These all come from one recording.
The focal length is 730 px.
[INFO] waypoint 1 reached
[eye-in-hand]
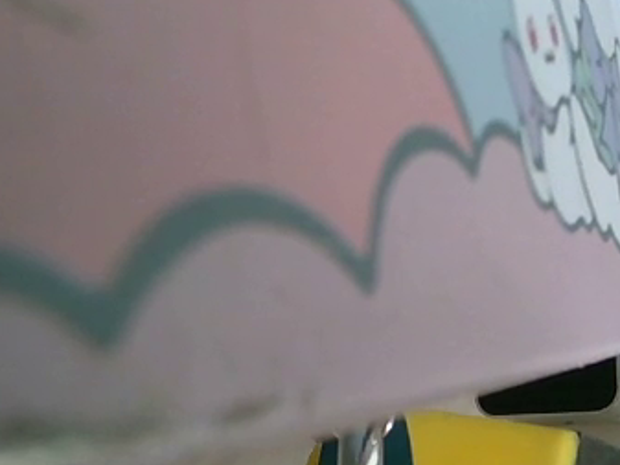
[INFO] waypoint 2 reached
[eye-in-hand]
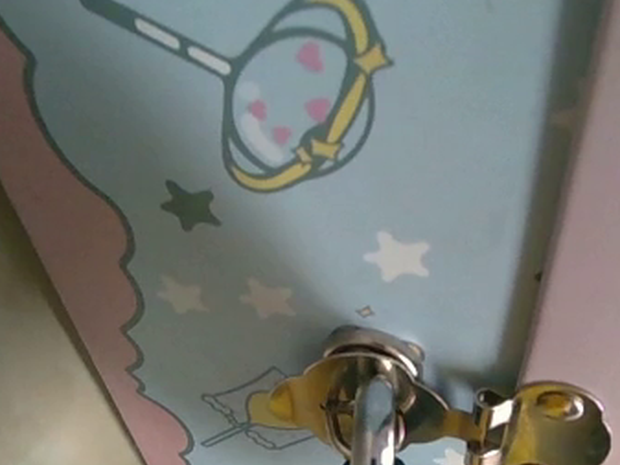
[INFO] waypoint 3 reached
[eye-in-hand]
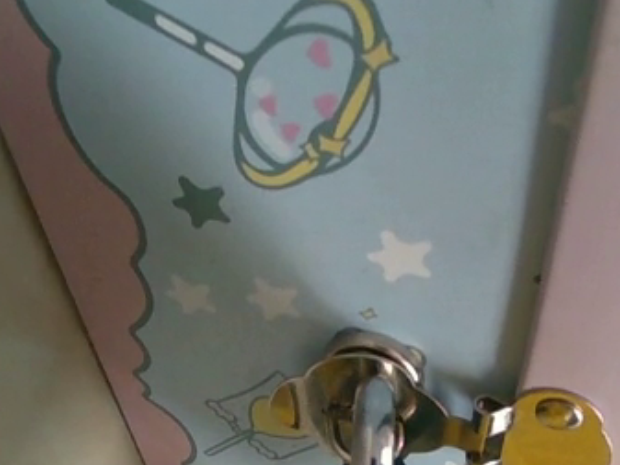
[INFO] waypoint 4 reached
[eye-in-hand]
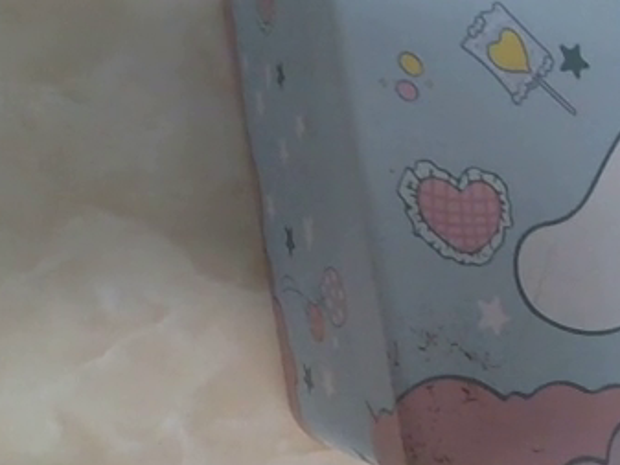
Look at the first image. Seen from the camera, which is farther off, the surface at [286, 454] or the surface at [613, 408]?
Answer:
surface at [286, 454]
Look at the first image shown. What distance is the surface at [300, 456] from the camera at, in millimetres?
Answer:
228
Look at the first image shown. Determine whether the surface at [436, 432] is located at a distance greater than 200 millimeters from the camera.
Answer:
no
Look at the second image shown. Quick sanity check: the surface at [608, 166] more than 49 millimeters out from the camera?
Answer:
yes
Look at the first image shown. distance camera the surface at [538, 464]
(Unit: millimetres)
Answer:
110
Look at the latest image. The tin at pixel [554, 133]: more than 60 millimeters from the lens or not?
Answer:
yes
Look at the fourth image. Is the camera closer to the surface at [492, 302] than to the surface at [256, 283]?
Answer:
yes
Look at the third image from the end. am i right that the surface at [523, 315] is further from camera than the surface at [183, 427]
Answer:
no
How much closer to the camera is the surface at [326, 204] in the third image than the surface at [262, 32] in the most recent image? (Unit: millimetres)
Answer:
77
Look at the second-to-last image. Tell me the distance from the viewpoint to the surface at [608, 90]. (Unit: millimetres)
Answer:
63
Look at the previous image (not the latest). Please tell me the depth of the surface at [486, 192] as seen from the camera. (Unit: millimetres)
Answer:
74
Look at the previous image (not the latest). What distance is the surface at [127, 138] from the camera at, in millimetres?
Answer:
83
